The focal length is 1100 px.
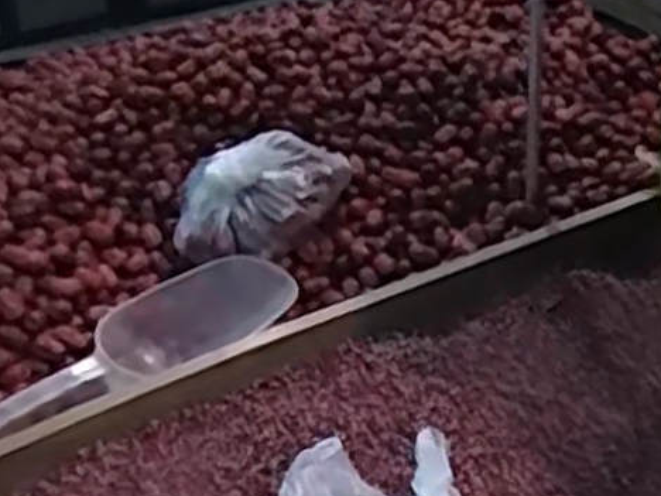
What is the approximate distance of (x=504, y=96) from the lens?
3.770 ft

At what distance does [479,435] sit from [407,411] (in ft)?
0.204

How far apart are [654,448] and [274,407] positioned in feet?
0.960

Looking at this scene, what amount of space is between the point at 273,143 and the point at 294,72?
204mm

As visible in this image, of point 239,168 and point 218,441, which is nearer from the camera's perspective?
point 218,441

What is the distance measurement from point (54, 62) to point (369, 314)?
64.0cm

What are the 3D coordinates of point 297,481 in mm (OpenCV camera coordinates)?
(-22, 160, 776)

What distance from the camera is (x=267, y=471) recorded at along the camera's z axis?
84.0 centimetres

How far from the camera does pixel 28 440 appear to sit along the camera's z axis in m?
0.833

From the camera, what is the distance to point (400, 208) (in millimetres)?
1074

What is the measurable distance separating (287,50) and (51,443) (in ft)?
1.785

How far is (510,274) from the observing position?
0.998 meters

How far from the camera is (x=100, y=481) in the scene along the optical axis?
2.685 ft

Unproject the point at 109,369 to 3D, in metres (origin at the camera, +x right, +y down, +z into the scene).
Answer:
(-0.169, 0.093, 0.869)

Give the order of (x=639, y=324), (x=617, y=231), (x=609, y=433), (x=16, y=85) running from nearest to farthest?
(x=609, y=433), (x=639, y=324), (x=617, y=231), (x=16, y=85)

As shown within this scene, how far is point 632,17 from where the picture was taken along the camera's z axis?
2.833 ft

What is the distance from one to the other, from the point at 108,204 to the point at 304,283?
0.679 feet

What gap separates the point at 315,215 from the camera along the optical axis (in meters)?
1.028

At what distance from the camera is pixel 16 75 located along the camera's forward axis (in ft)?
4.524

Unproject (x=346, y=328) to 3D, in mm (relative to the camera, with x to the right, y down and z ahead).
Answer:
(14, 67, 927)

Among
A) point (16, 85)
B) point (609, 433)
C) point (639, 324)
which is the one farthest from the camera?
point (16, 85)

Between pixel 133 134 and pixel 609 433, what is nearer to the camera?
pixel 609 433
